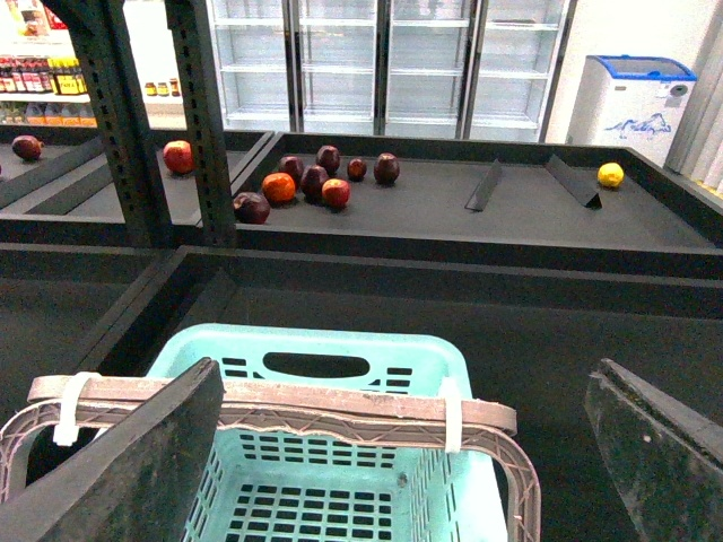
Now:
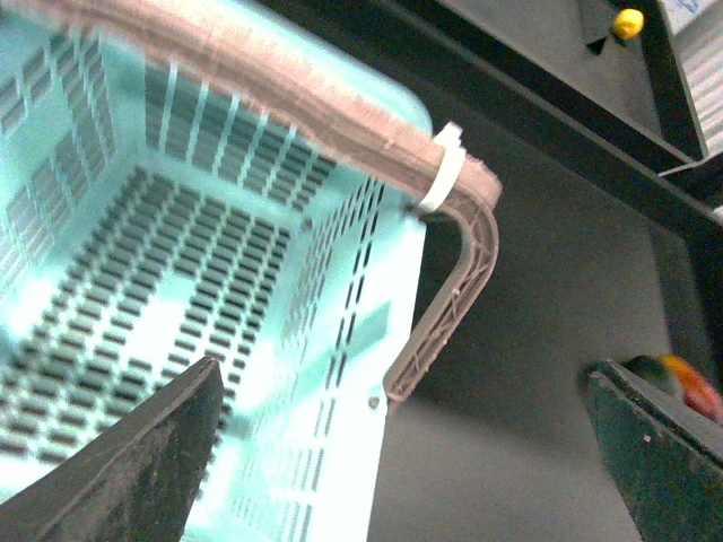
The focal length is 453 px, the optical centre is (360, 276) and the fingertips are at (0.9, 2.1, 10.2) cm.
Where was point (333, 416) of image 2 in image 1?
out of view
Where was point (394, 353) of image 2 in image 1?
out of view
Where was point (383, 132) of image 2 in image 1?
[391, 412]
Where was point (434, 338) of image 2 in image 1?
out of view
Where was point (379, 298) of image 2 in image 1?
[474, 540]
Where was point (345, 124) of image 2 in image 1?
[361, 418]
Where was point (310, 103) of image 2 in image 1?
[330, 417]
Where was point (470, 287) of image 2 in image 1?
[530, 505]
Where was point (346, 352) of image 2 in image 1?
out of view
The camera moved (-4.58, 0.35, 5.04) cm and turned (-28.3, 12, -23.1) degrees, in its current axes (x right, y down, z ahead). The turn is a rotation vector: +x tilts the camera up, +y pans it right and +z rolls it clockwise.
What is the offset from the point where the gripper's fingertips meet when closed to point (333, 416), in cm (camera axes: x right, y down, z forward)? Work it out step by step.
Same point in image 1: out of view, so can't triangulate
Depth by eye: about 27.5 cm
Right of the camera = (x - centre x) * depth / focal length = (333 - 360) * 27.5 / 453 = -1.6 cm
Down from the camera = (y - centre y) * depth / focal length = (416 - 276) * 27.5 / 453 = 8.5 cm
From the fingertips = (right, down, depth) - fingertips = (-1.6, 8.5, 27.5) - (0.9, 2.1, 10.2) = (-2.5, 6.4, 17.3) cm
Is that point where the fingertips would close? no
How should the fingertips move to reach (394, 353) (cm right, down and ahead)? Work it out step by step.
Same point in image 1: out of view, so can't triangulate
Depth by eye: about 24.6 cm
Right of the camera = (x - centre x) * depth / focal length = (394 - 360) * 24.6 / 453 = 1.8 cm
Down from the camera = (y - centre y) * depth / focal length = (353 - 276) * 24.6 / 453 = 4.2 cm
From the fingertips = (right, down, depth) - fingertips = (1.8, 4.2, 24.6) - (0.9, 2.1, 10.2) = (0.9, 2.1, 14.4) cm
Is that point where the fingertips would close? no
